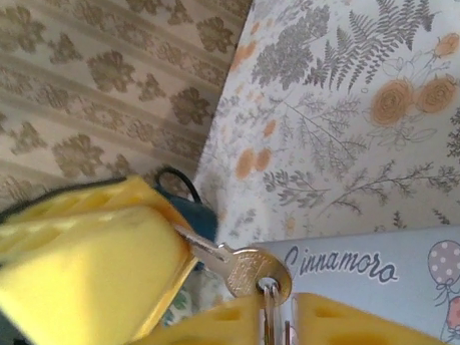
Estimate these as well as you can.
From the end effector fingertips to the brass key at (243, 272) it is 0.5 in.
